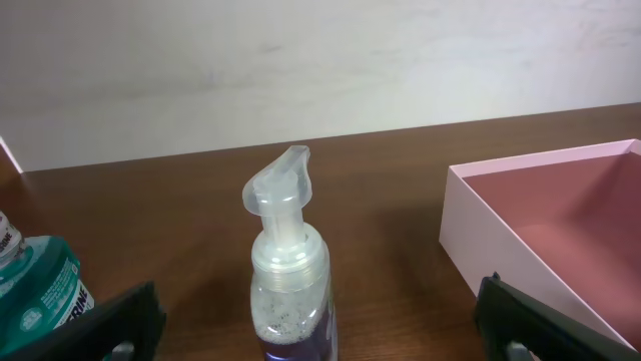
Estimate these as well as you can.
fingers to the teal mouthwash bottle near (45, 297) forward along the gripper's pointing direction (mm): 60
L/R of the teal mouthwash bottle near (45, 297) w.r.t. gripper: left
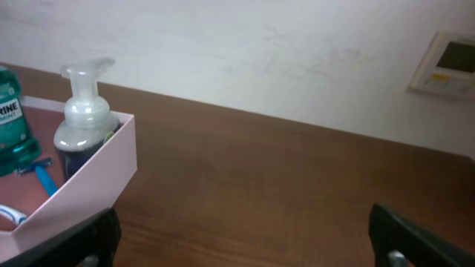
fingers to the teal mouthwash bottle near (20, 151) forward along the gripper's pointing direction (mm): 210
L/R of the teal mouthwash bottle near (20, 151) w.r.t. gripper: left
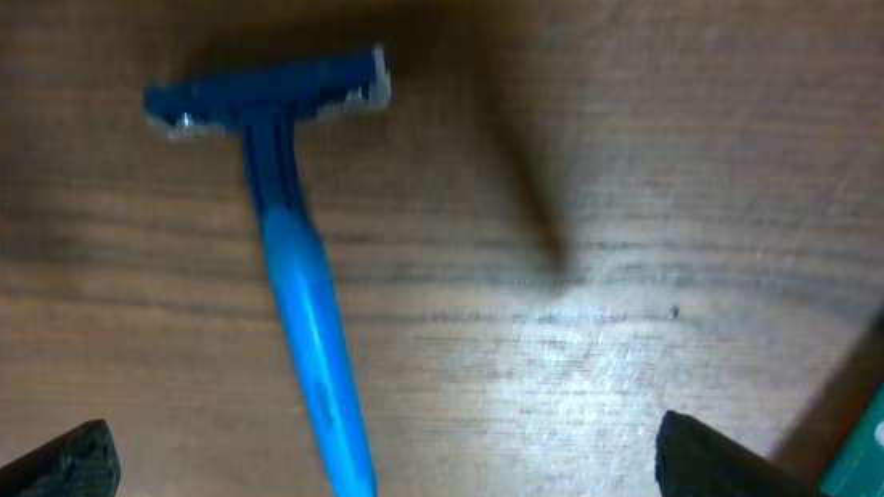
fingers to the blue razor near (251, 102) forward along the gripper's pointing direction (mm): 22
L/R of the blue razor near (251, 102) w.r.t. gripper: left
